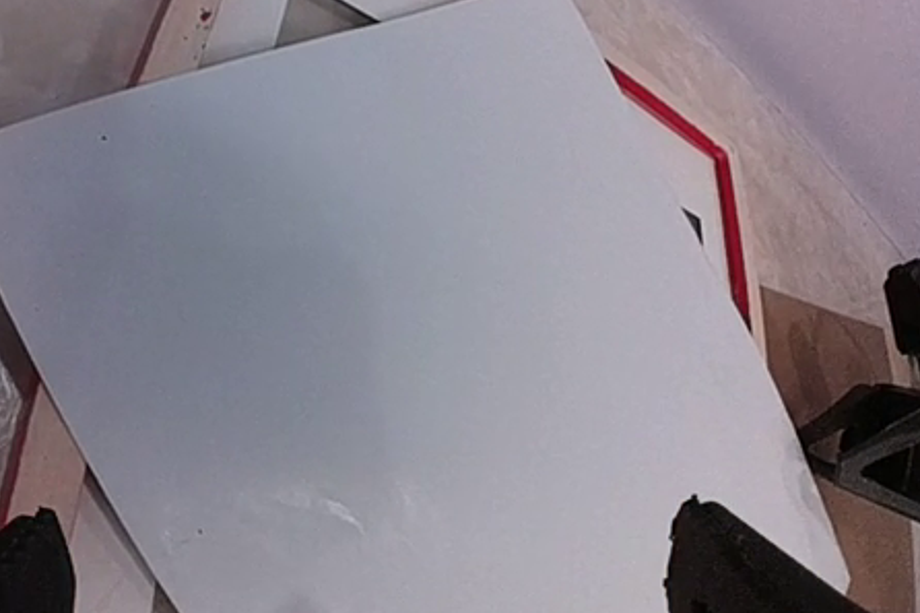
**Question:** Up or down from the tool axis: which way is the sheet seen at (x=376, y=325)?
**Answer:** down

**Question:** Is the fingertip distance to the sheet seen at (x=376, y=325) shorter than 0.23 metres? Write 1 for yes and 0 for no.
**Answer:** 1

